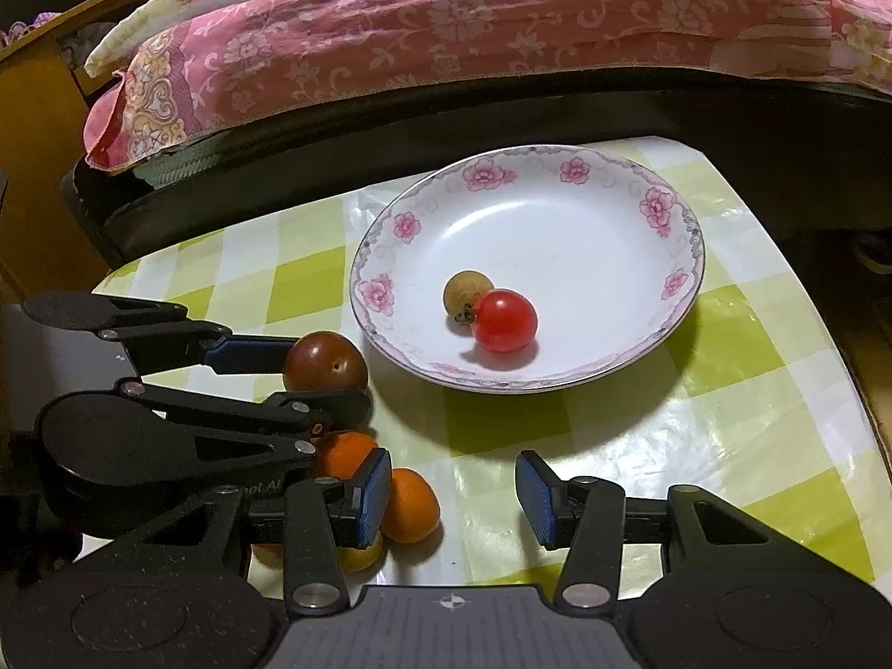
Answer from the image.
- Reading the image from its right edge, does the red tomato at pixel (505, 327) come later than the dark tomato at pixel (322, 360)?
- no
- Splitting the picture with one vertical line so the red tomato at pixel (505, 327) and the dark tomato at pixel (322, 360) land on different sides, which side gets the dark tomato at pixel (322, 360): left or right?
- left
